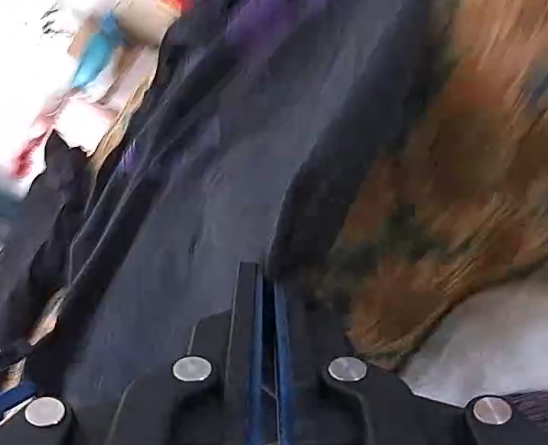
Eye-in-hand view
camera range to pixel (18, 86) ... 2.50 meters
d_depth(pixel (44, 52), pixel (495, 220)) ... 2.22 meters
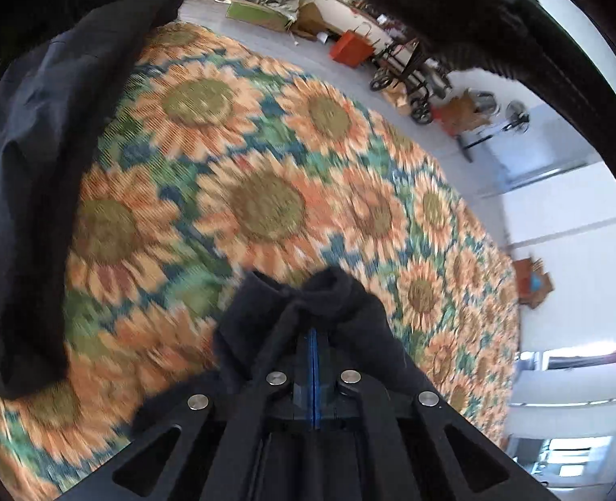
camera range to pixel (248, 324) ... 0.10 meters
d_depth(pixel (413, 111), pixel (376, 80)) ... 0.23 meters
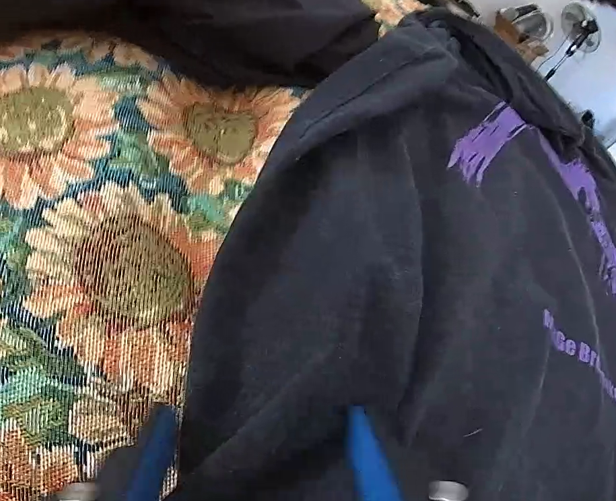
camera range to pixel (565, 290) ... 0.17 meters
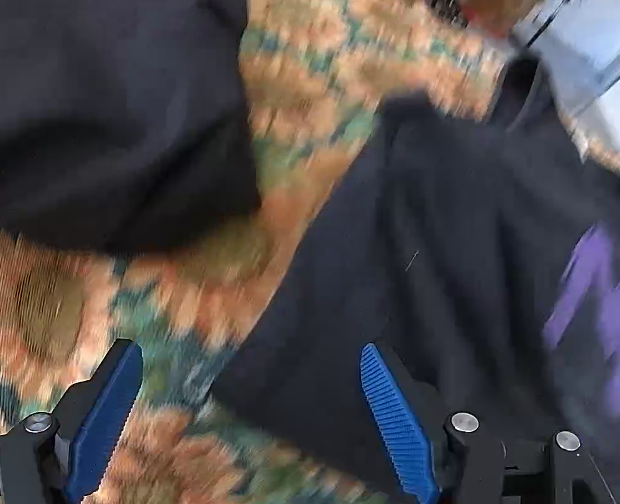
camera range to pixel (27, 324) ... 0.13 meters
